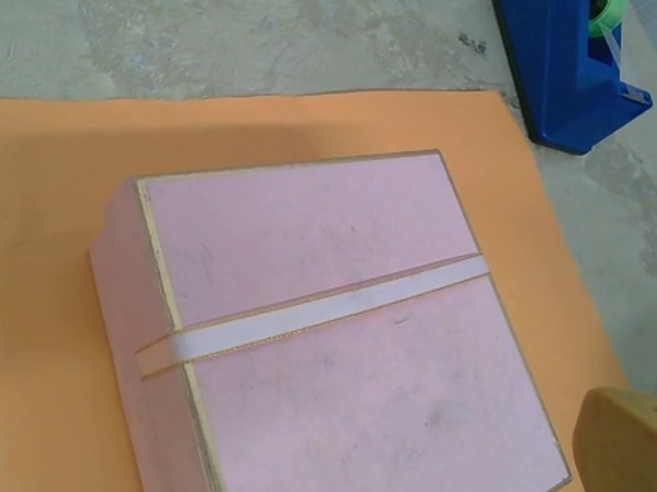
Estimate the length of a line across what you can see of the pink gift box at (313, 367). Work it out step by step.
True size ≈ 15.7 cm
Endpoints: (126, 409), (507, 324)
Apparent size = √((507 − 126)² + (409 − 324)²) = 390 px
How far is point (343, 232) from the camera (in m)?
0.221
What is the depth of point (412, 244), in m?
0.237
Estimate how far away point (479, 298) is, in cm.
24.4
